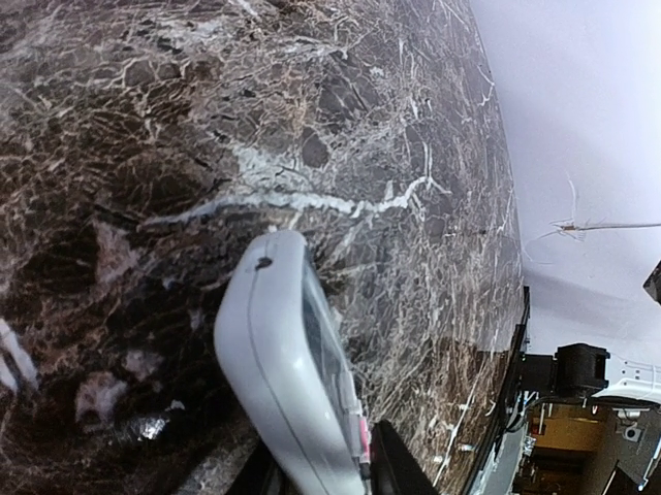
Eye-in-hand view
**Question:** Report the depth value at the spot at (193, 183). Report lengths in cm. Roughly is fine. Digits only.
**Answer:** 9

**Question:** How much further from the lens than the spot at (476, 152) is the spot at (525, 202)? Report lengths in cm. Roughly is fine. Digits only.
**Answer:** 26

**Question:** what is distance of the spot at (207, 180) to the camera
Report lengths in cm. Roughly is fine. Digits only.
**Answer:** 10

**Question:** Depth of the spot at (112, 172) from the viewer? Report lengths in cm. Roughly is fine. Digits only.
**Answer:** 8

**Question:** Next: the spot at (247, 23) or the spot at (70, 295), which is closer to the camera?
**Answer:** spot at (70, 295)

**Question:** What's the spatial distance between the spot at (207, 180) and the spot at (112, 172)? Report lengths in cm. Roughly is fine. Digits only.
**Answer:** 3

